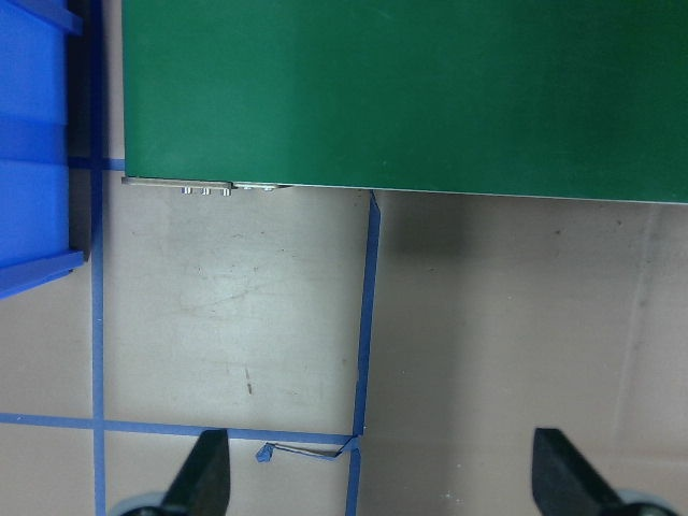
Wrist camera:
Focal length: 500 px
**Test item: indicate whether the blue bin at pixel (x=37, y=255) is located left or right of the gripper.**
left

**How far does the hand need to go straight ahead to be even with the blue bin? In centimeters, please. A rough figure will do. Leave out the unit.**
23

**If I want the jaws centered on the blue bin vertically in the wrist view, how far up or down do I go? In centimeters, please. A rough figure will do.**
up by 4

